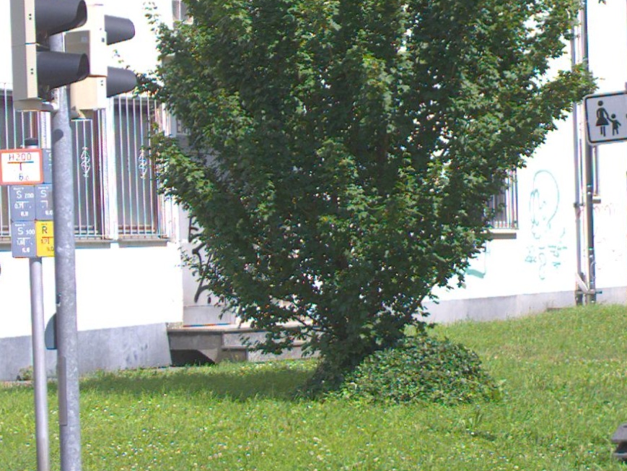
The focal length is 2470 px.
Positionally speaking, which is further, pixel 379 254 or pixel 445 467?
pixel 379 254

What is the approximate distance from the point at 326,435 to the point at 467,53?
346cm

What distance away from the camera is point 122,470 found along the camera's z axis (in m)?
15.2

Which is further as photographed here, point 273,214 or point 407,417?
point 273,214

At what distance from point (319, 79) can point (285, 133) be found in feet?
1.63

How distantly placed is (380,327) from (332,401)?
0.69 m

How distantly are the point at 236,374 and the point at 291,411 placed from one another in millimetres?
4883

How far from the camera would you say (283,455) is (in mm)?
15393

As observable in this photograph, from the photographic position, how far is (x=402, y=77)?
59.7 feet

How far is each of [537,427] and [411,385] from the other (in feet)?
6.03

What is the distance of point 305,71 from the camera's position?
755 inches

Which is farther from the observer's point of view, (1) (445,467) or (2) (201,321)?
(2) (201,321)

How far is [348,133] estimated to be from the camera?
19132 mm

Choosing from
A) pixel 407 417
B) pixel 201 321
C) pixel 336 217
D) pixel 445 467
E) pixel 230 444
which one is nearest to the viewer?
pixel 445 467

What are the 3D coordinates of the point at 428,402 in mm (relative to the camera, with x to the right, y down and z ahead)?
(878, 1256, 18811)

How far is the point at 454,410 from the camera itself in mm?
18129

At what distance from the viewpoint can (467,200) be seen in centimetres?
1907

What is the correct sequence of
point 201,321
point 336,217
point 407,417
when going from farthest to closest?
point 201,321 → point 336,217 → point 407,417

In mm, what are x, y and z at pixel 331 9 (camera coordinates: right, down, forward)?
(134, -1658, 18330)

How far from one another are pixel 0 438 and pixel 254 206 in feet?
11.6

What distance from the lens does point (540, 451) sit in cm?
1637

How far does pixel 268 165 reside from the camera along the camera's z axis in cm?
1899

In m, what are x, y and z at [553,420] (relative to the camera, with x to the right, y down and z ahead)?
(1.74, 1.34, 18.03)
